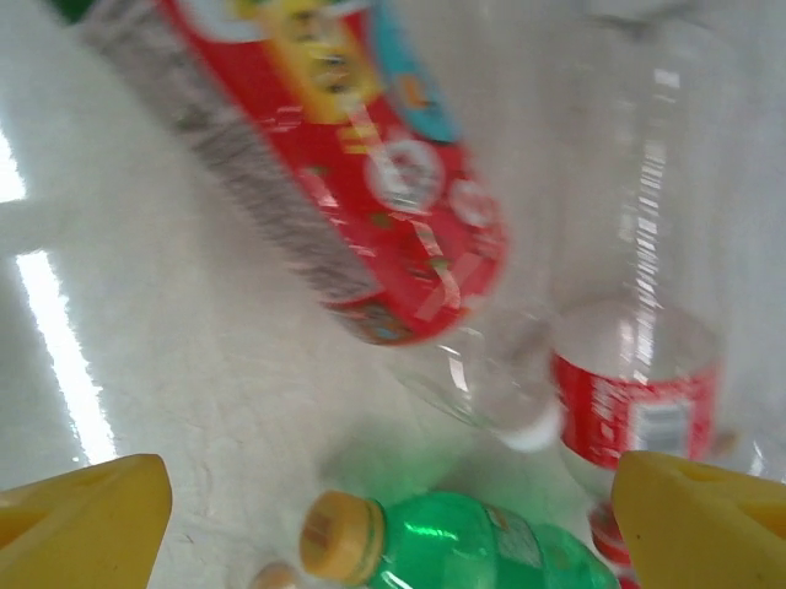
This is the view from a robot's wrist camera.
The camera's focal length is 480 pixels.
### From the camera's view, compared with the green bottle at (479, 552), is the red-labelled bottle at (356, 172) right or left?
left

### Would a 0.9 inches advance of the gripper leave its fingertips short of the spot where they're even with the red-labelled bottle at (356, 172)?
Yes

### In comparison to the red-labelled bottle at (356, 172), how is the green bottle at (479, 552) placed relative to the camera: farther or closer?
farther

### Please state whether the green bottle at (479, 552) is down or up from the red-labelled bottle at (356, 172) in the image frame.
down

